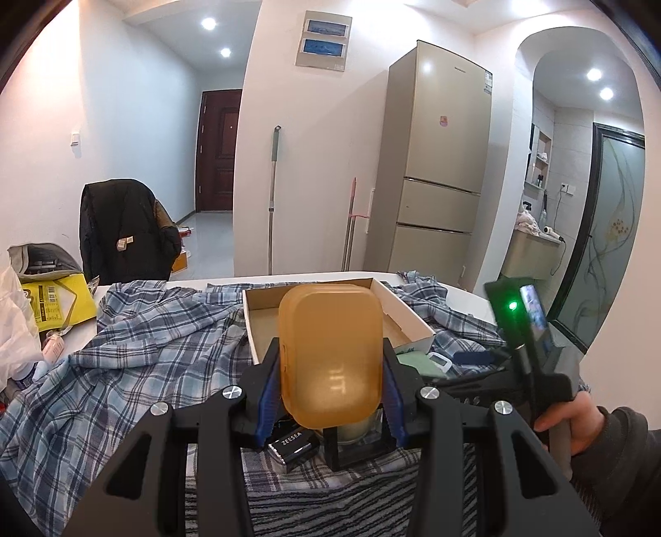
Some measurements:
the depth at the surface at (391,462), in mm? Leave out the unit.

196

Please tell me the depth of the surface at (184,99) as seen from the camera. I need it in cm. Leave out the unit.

247.3

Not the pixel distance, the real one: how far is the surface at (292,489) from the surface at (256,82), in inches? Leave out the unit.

72.2

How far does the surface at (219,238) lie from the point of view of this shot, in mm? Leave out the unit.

2898

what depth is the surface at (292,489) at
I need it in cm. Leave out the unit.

16.2

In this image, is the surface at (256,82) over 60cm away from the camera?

Yes

